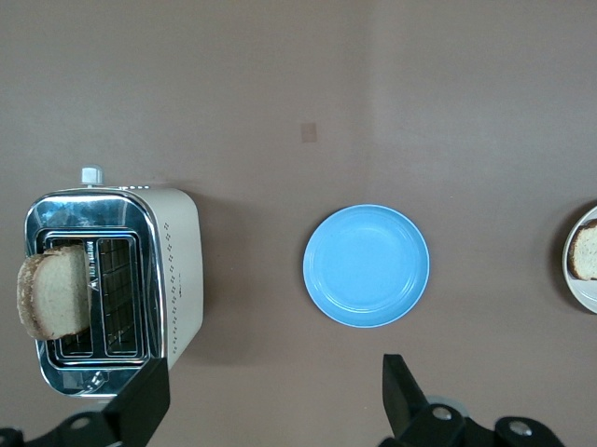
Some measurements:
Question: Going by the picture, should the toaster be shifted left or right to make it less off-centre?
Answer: right

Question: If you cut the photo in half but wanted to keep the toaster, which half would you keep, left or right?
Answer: left

